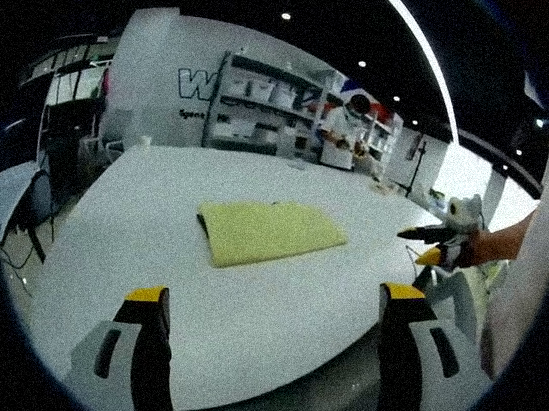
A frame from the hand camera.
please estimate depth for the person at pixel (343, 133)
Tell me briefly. Roughly 154.9 centimetres from the viewpoint.
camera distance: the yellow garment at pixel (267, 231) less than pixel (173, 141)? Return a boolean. True
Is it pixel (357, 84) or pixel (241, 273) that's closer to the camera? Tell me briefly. pixel (241, 273)
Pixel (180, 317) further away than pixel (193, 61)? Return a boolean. False
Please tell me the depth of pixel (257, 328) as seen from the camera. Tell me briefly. 21.0 centimetres, roughly.
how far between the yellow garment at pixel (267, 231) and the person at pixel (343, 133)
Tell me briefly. About 148.5 centimetres.
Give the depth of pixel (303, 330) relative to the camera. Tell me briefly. It's about 22.4 centimetres away.
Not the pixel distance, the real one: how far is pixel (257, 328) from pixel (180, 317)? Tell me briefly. It's about 10.8 centimetres.
